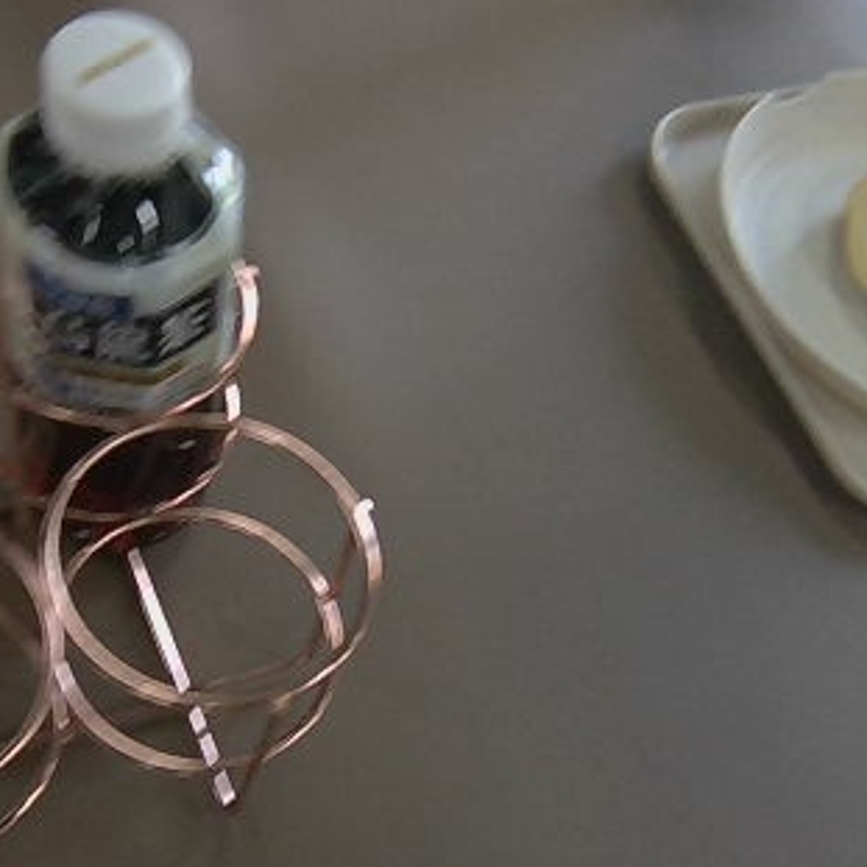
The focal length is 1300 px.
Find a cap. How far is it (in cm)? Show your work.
Pixel: (112, 68)
Edge pixels: (115, 12), (115, 174)
Size in the image = 174 - 12 = 162 px
Actual size ≈ 4.4 cm
Depth = focal length × actual size / size in the image = 1300 × 4.4 / 162 = 35.3 cm
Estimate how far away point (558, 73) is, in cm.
64.6
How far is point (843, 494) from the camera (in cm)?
55.0
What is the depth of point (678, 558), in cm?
51.8
